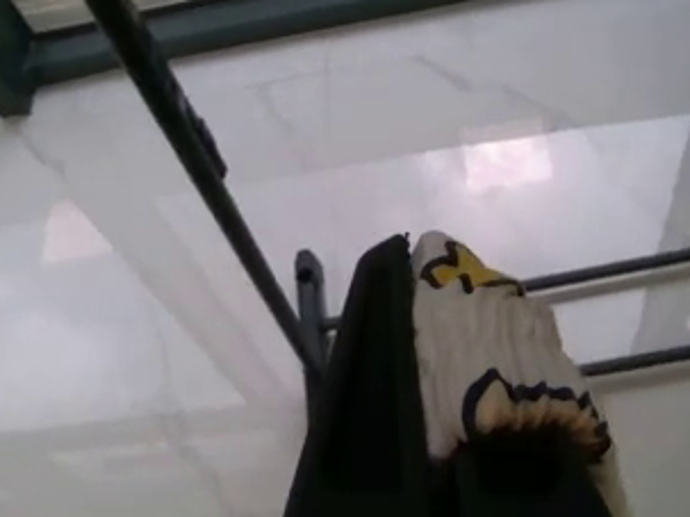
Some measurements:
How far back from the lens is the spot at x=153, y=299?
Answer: Around 45.5 inches.
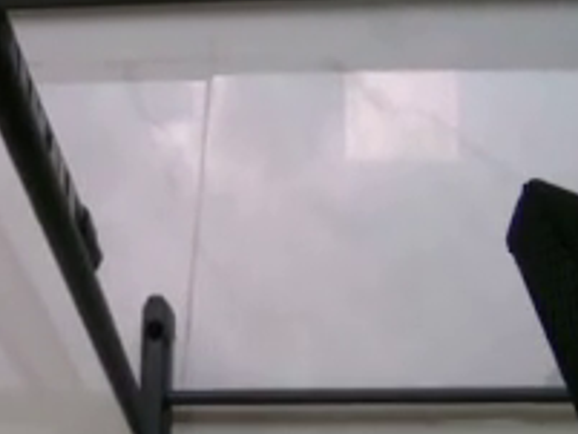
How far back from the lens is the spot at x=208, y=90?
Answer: Around 51.5 inches.
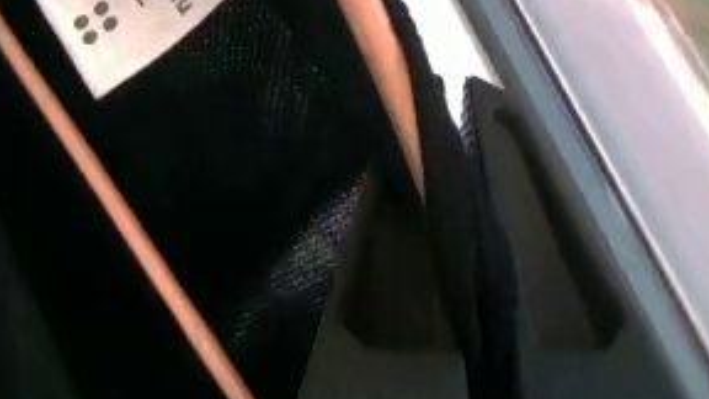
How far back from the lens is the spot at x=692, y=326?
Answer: Around 53.7 inches.
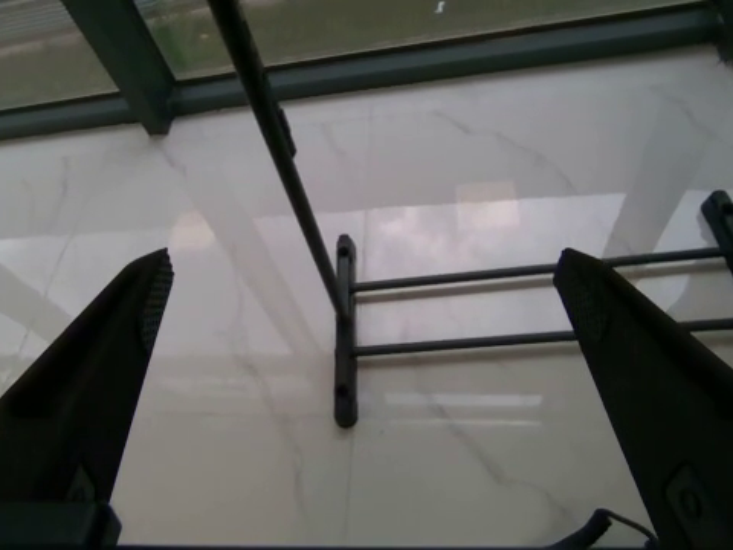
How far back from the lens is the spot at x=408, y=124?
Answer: Around 49.1 inches.
